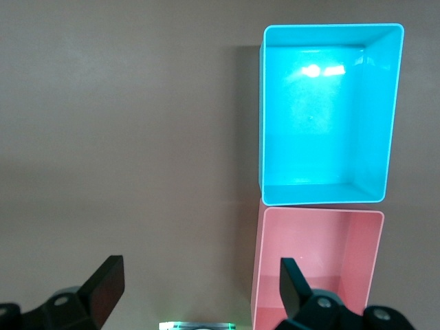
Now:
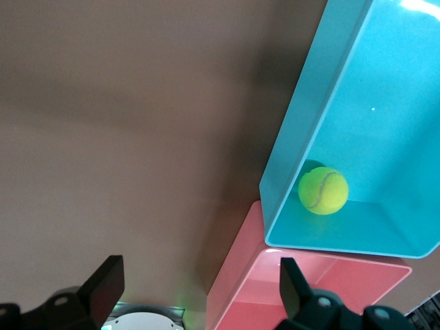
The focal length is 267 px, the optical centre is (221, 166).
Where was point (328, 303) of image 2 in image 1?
on the gripper
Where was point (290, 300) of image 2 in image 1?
on the gripper
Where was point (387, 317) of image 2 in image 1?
on the gripper
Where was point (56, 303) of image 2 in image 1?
on the gripper
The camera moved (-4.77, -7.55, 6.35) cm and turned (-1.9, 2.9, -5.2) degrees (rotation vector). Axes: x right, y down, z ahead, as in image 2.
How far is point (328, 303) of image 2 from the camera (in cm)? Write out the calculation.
Same point in image 1: it moves with the camera, so can't triangulate
Depth: about 10.3 cm
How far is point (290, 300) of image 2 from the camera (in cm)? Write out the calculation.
Same point in image 1: it moves with the camera, so can't triangulate
Depth: about 12.5 cm
